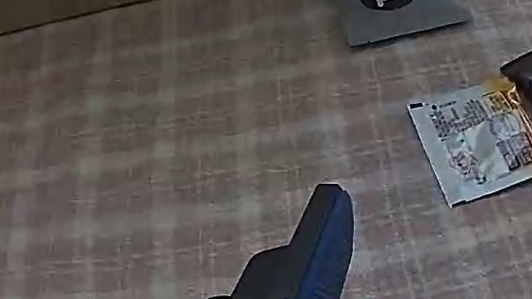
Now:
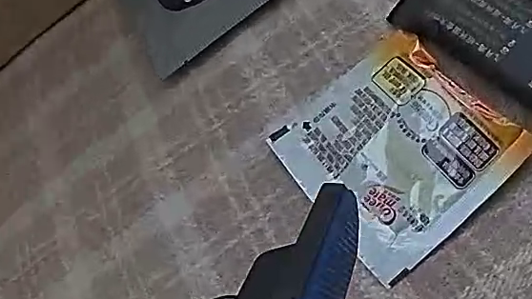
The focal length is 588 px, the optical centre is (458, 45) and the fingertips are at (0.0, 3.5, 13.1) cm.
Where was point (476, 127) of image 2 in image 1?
[530, 143]
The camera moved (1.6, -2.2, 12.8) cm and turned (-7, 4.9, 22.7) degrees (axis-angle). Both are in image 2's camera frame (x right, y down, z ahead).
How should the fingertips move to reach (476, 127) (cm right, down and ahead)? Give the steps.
Match in image 1: (530, 143)
Lens distortion: small
Without the rotation = (530, 143) rotated by (7, -4.9, -22.7) degrees = (498, 47)
Disparity in y = 47 - 127 = -80 px
Pixels from centre = 47 - 45 = 2 px
Depth = (focal length · move down - pixels from centre · move ahead) / disparity = (588 · (-2.2) - 2 · 12.8) / (-80) = (-1293.6 - 25.6) / (-80) = -1319.2 / (-80) = 16.5 cm
Right of the camera = (x - centre x) · depth / focal length = (476 - 458) · 16.5 / 588 = 0.5 cm
Down from the camera = (y - centre y) · depth / focal length = (127 - 45) · 16.5 / 588 = 2.3 cm
Offset = (right, down, depth) - fingertips = (0.5, 2.3, 16.5) - (0.0, 3.5, 13.1) = (0.5, -1.2, 3.4) cm
Between the fingers? no
